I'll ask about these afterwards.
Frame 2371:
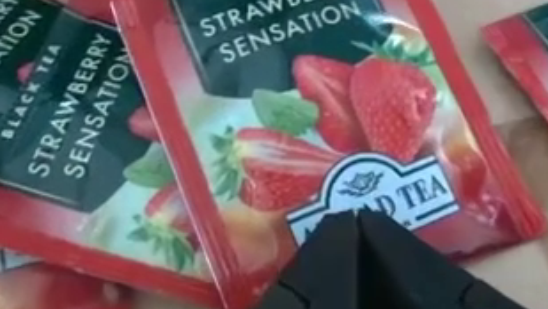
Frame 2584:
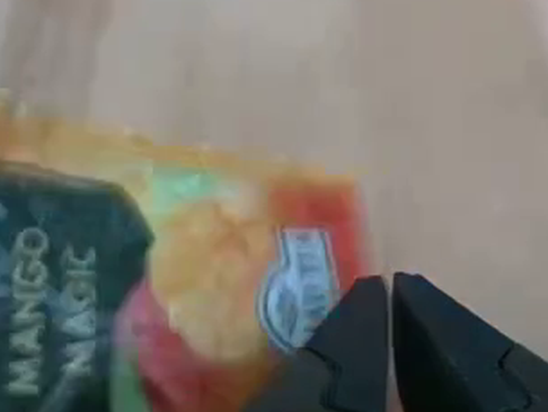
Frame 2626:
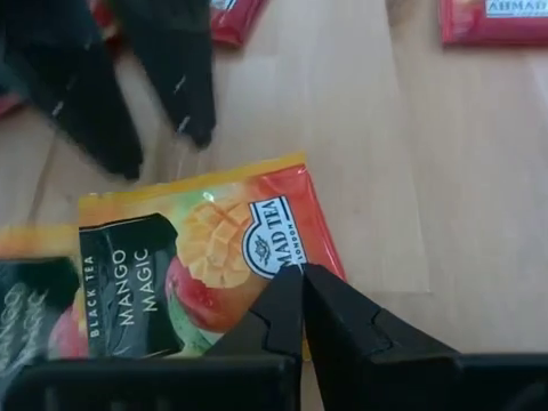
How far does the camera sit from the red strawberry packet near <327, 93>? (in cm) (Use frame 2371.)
12.0
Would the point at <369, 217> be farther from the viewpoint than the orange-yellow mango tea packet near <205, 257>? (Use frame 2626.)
yes
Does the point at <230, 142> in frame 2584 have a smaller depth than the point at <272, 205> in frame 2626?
no
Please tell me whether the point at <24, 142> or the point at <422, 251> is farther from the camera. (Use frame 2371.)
point at <24, 142>
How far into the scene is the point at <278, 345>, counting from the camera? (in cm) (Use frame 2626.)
6.1
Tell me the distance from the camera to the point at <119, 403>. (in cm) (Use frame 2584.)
11.0
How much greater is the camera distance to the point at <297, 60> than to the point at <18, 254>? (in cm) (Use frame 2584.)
2.4
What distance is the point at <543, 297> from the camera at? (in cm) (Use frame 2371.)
10.6
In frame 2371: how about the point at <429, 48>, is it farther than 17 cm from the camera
no
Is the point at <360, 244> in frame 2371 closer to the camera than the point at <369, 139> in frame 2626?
yes
